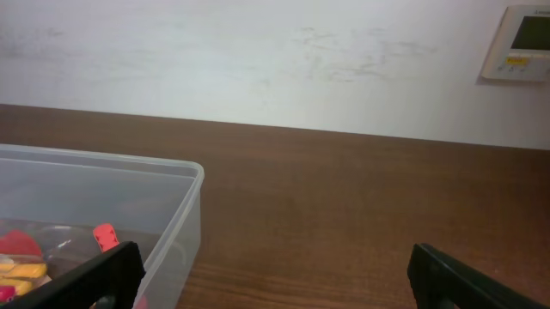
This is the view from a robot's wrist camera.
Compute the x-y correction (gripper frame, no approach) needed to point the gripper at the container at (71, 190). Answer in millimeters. 228 mm left, 96 mm down
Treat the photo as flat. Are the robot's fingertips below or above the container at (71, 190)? below
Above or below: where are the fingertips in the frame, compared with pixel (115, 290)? above
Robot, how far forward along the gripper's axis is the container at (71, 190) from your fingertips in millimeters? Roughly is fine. 193 mm
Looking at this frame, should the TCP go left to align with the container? yes
